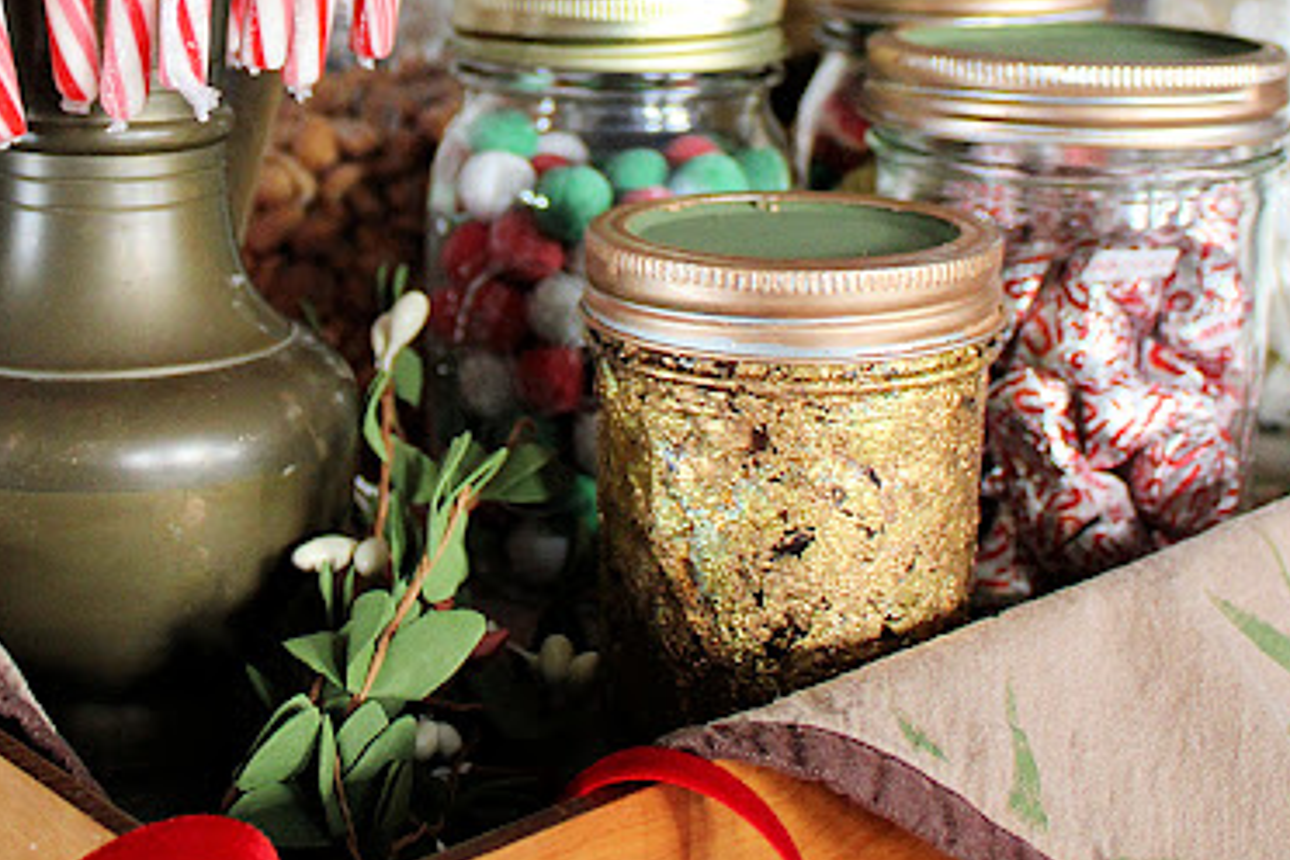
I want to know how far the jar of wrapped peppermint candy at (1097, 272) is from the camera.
Roughly 77.0 centimetres from the viewpoint.
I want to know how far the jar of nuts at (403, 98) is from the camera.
Roughly 90.9 centimetres from the viewpoint.
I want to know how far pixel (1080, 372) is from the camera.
Roughly 76.3 centimetres from the viewpoint.
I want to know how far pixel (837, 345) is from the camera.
Roughly 68.4 centimetres from the viewpoint.
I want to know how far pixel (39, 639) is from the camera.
Roughly 71.0 centimetres from the viewpoint.
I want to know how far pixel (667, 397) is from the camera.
Roughly 69.8 centimetres from the viewpoint.
